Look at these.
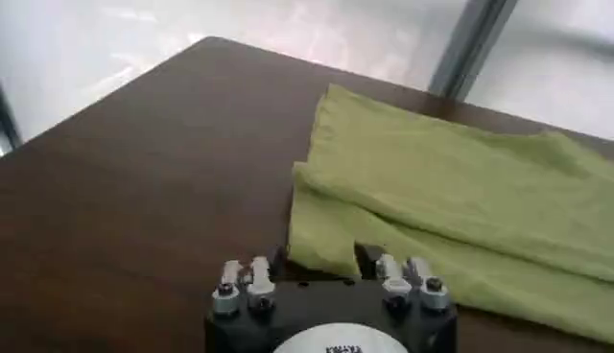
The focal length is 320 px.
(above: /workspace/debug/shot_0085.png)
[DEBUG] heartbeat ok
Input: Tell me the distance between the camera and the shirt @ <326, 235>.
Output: around 25.6 cm
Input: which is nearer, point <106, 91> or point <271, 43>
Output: point <271, 43>
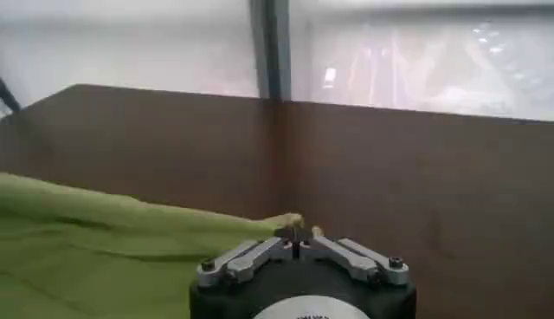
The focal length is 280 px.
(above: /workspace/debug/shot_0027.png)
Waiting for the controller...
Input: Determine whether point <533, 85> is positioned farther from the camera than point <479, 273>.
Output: yes
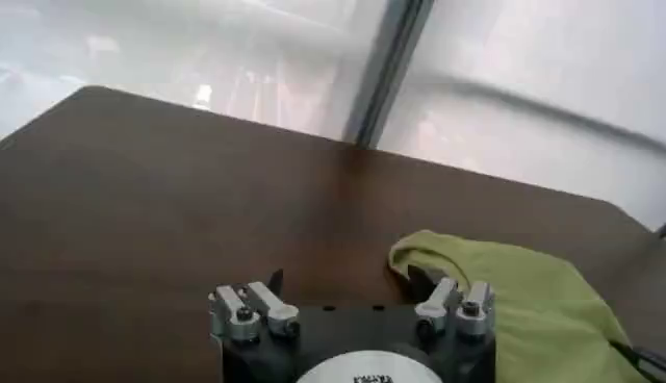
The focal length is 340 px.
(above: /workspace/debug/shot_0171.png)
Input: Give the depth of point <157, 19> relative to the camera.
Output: around 68.7 cm
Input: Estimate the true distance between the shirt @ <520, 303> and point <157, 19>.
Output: around 79.6 cm
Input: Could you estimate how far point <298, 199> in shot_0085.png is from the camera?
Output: around 28.7 cm
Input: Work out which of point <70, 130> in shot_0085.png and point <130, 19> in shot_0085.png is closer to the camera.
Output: point <70, 130> in shot_0085.png
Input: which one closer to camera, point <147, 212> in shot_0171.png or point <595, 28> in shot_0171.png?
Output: point <147, 212> in shot_0171.png
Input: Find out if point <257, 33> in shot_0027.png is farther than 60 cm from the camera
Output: yes
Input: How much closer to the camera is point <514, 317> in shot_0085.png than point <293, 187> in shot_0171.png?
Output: 26.5 cm
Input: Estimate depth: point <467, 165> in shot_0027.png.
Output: around 40.1 cm
